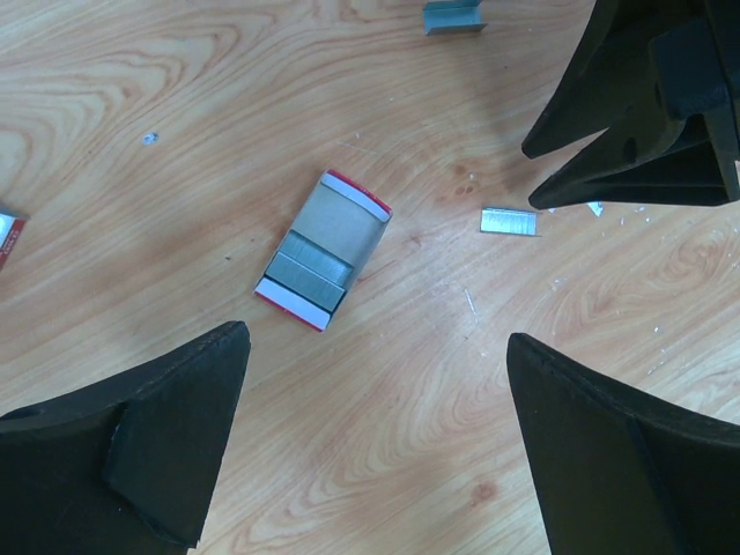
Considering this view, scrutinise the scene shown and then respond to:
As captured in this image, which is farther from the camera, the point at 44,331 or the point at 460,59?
the point at 460,59

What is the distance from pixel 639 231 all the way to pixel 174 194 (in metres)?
0.26

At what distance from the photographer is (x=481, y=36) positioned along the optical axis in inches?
9.21

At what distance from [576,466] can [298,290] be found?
145mm

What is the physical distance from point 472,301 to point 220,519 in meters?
0.17

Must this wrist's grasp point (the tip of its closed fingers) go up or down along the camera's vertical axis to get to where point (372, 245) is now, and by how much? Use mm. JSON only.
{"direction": "up", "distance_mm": 36}

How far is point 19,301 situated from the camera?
0.626ft

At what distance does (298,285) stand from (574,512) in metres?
0.15

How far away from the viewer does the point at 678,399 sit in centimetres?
28.1

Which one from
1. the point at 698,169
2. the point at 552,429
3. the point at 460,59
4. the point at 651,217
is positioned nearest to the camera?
the point at 552,429

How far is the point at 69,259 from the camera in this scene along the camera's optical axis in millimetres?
195

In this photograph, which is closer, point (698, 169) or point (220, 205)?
point (698, 169)

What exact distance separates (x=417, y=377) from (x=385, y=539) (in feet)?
0.29

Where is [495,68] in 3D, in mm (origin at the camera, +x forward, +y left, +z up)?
(237, -62, 112)

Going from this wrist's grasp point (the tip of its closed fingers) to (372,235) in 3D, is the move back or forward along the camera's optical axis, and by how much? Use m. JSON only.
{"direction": "forward", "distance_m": 0.077}

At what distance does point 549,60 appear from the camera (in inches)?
9.61

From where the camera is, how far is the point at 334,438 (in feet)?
0.75

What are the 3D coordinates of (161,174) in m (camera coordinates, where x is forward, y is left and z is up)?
(0.201, 0.097, 0.048)

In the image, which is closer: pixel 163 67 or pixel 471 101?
pixel 163 67

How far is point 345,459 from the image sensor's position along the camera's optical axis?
23.1 cm

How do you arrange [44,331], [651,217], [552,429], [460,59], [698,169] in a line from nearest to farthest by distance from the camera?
1. [552,429]
2. [698,169]
3. [44,331]
4. [460,59]
5. [651,217]

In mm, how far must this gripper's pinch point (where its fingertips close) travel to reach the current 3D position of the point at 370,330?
81

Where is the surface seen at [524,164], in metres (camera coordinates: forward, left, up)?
(0.244, -0.080, 0.063)

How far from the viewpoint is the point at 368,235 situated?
22.6 centimetres

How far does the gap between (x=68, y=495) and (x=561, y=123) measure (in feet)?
0.69

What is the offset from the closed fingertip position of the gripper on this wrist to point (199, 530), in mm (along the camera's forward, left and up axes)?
(-35, 45, -45)

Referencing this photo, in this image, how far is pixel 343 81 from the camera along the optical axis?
0.22m
